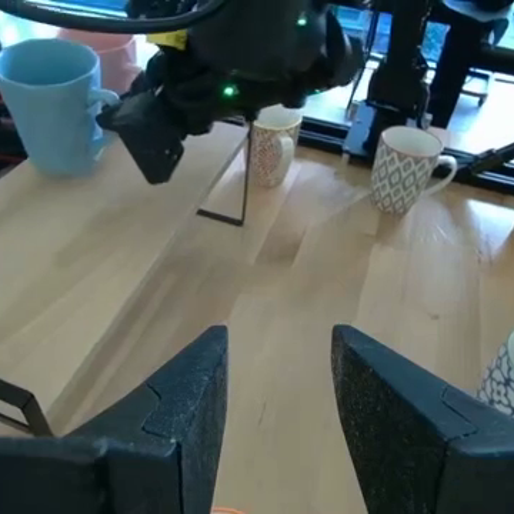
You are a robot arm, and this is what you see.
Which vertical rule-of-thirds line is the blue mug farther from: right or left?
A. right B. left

A

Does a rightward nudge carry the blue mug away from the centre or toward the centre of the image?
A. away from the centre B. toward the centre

B

